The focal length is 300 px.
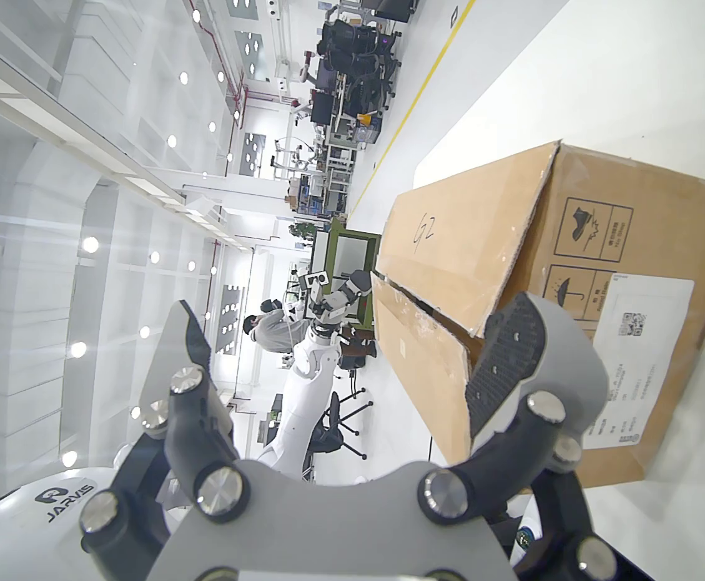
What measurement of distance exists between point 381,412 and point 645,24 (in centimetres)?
295.8

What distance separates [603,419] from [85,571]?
0.517m

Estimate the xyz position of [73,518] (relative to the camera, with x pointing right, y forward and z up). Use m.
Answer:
(-0.326, 0.311, -0.268)

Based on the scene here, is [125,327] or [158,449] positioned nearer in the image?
[158,449]

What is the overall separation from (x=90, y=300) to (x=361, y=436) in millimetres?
4438

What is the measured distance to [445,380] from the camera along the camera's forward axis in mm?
235

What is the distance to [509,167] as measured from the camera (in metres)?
0.190

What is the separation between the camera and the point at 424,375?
11.04 inches

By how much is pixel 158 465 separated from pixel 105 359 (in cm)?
599.8

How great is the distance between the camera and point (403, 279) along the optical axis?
1.070ft

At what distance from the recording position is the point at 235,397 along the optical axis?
6.251 meters

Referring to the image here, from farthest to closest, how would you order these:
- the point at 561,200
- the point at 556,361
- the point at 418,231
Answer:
the point at 418,231 > the point at 561,200 > the point at 556,361

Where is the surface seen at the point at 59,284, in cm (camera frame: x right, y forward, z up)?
(-407.3, 385.1, 8.3)

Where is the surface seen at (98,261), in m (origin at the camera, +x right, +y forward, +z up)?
(-3.928, 4.358, 0.450)

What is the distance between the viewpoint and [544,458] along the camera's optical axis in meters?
0.064

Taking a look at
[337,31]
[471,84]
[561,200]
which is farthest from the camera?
[337,31]

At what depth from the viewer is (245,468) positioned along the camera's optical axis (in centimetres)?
6.2

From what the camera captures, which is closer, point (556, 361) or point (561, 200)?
point (556, 361)

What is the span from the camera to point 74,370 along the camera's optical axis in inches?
163.51

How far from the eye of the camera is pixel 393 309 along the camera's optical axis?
1.203 ft

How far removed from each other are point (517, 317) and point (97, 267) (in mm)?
5846

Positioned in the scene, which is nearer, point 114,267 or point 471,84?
point 471,84

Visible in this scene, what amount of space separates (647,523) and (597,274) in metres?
0.226
